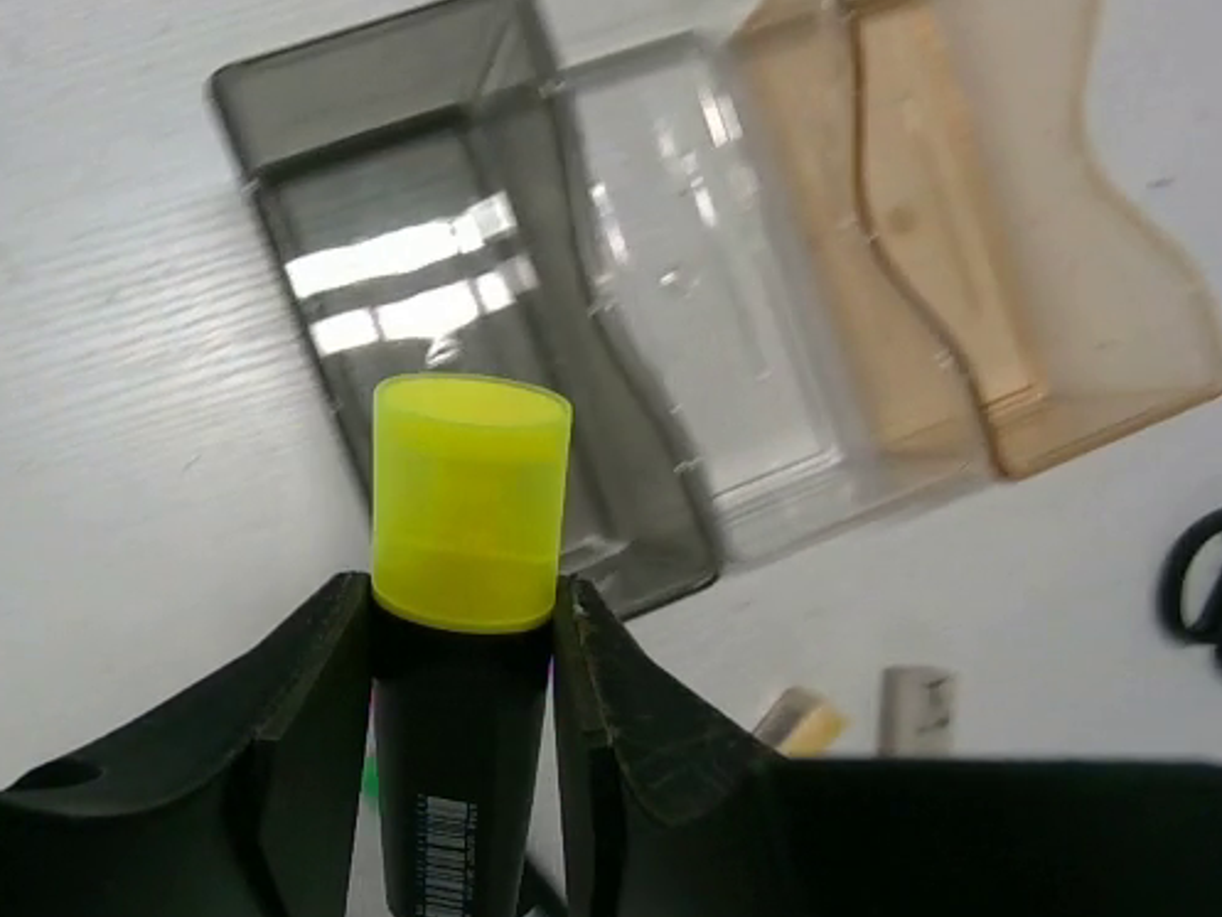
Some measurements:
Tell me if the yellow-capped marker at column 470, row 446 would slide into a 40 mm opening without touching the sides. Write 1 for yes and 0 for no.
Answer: 1
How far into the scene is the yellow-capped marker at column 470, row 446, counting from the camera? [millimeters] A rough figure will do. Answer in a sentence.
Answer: I'd say 124 mm.
